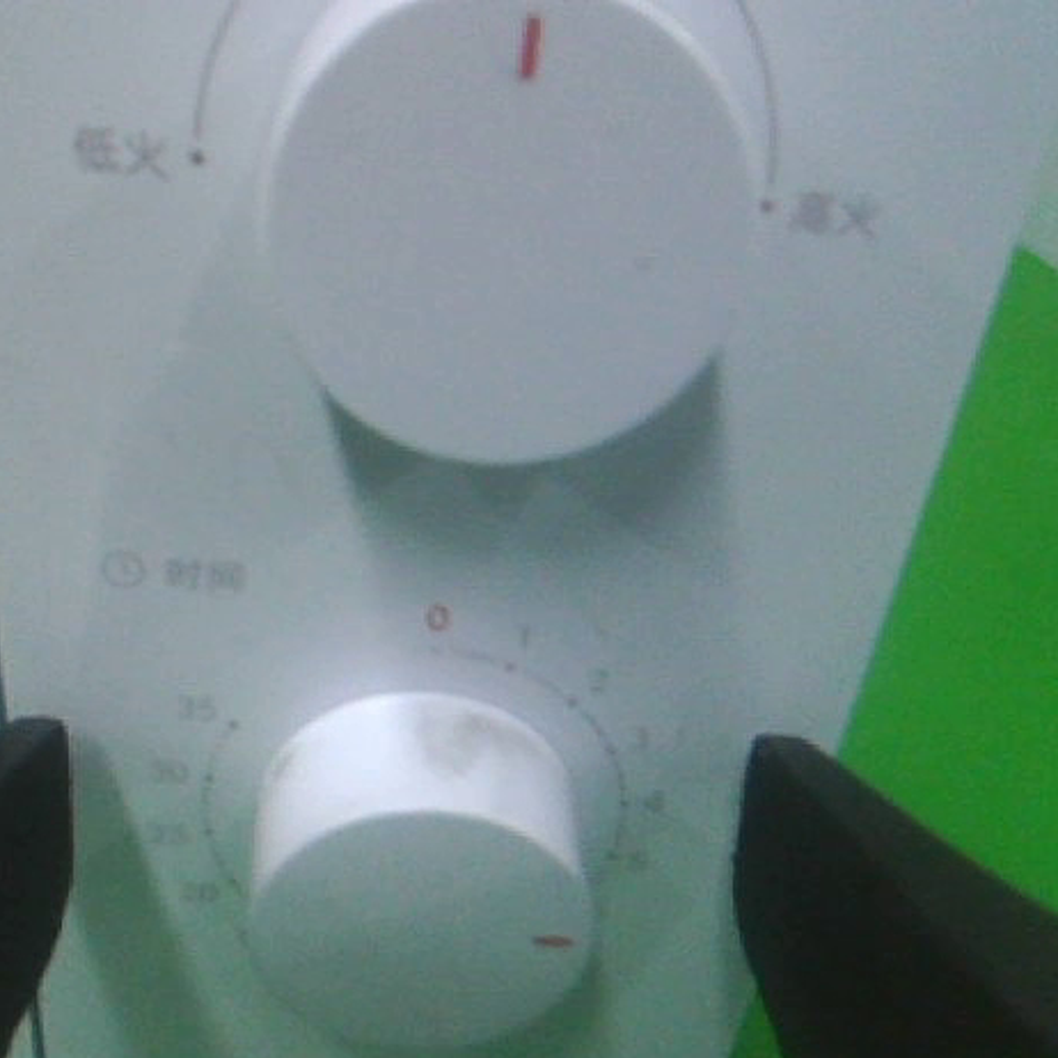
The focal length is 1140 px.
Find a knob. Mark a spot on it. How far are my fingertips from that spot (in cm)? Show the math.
Where the fingertips would meet: pixel (419, 805), depth ≈ 12.0 cm
Knob: pixel (420, 894), depth ≈ 11.4 cm
Forward = object depth − fingertip depth = 11.4 − 12.0 = -0.6 cm
Right of the fingertips ≈ 0.0 cm
Down from the fingertips ≈ 0.7 cm
Straight-line distance = √(forward² + right² + down²) = √((-0.6)² + 0.0² + 0.7²) = 0.9 cm
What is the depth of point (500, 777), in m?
0.115
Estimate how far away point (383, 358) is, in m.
0.086
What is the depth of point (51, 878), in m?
0.109
